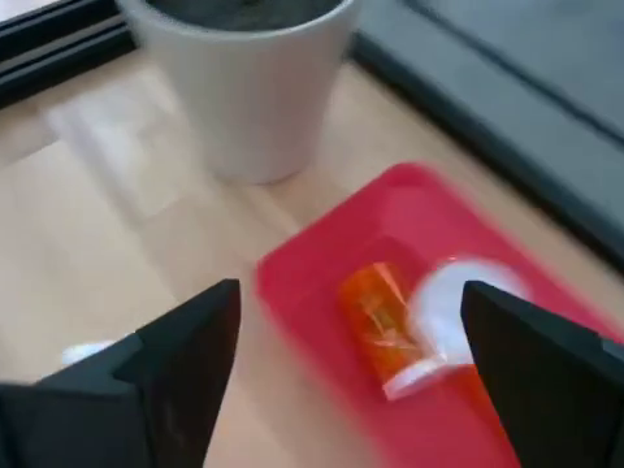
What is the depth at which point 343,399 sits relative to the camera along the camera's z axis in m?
0.249

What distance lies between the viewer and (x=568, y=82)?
5.999 ft

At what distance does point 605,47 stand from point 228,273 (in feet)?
7.832

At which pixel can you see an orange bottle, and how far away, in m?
(376,312), 0.240 m

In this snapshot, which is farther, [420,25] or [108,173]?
[420,25]

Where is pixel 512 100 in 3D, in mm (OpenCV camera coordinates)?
(850, -564, 1761)

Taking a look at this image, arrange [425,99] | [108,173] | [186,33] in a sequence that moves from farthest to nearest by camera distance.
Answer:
[425,99]
[108,173]
[186,33]

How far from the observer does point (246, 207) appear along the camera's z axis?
1.016 ft

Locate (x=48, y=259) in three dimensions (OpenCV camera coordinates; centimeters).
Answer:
(-17.8, 1.7, 28.0)

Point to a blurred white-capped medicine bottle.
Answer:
(456, 312)

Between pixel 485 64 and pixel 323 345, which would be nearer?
pixel 323 345

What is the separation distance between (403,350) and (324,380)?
0.191 feet

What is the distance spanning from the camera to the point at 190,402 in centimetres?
7.6

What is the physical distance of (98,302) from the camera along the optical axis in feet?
0.880

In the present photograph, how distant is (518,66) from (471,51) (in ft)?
0.712

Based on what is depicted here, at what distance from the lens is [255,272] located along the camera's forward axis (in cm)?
28.6

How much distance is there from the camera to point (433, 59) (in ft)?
6.093

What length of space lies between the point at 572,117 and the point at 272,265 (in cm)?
193.4

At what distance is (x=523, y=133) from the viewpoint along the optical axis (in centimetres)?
167.5
